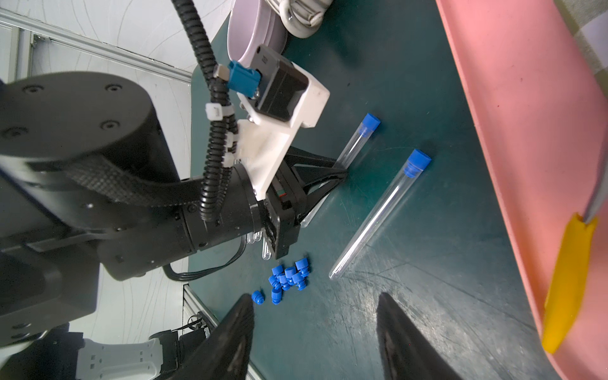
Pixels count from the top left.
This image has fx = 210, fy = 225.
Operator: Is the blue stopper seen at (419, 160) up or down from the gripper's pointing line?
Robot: up
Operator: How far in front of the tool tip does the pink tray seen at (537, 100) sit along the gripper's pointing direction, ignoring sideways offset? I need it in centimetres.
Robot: 8.1
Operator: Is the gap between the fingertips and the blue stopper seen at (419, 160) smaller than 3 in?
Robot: No
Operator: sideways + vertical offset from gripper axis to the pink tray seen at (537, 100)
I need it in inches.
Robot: right by 5.6 / up by 2.8
